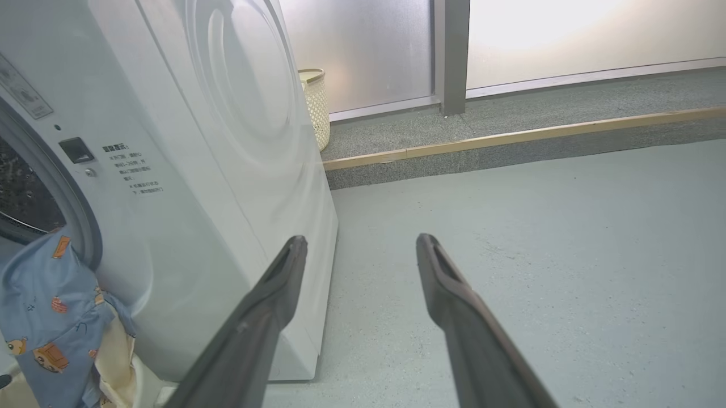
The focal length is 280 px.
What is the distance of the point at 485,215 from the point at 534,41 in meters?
0.760

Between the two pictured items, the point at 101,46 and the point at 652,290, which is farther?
the point at 652,290

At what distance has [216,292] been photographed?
0.343 meters

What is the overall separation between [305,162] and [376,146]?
469mm

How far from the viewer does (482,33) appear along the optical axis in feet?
3.398

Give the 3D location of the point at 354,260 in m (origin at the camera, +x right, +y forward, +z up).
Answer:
(-0.018, 0.763, -0.166)

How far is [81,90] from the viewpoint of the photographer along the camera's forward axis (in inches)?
8.11

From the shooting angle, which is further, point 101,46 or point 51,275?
point 51,275

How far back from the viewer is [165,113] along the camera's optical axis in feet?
0.775

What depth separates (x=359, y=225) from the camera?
2.890ft

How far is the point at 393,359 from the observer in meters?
0.537

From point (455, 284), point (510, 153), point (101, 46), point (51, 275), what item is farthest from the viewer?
point (510, 153)

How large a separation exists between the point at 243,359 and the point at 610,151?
51.09 inches

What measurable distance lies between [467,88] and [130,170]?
121.3 centimetres

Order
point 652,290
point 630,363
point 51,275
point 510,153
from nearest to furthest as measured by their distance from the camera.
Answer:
point 51,275 → point 630,363 → point 652,290 → point 510,153

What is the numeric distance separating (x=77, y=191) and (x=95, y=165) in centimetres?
5.2

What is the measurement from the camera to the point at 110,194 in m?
0.283

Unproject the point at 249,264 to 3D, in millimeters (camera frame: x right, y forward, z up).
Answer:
(-138, 340, -79)

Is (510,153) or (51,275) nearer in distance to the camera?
(51,275)

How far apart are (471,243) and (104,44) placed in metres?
0.771

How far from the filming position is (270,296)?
3.25 inches

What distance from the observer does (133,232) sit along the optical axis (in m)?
0.315

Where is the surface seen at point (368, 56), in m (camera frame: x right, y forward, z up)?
(0.029, 1.094, 0.569)
